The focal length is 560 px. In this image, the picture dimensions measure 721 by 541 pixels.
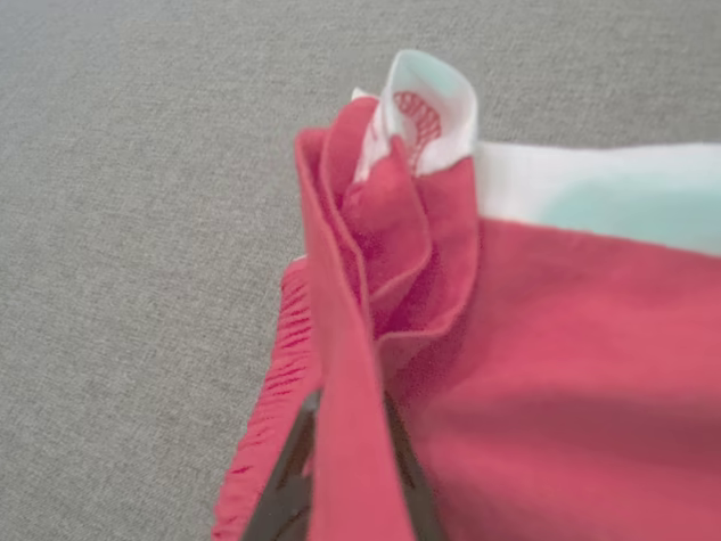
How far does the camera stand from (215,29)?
0.278 m

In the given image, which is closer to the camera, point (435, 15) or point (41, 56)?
point (435, 15)

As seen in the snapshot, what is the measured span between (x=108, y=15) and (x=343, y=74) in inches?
7.57

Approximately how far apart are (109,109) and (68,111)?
3.3cm

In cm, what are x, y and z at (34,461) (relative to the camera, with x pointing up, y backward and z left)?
(-6.3, -17.5, 10.9)

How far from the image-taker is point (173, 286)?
19.1cm

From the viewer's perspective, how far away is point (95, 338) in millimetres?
193

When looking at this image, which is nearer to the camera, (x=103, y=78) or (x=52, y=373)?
(x=52, y=373)

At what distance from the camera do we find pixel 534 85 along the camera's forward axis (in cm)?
18.3

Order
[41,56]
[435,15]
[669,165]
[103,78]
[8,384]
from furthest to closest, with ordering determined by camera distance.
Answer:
[41,56], [103,78], [435,15], [8,384], [669,165]

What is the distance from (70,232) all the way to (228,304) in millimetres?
98

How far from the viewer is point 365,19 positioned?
236mm

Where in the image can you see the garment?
(635, 418)

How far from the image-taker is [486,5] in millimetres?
216

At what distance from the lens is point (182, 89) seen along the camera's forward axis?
0.841 ft

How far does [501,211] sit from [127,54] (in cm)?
22.6

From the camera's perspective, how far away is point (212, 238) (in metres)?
0.196

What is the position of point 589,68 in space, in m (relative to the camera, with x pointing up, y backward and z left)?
(0.059, -0.180, -0.068)
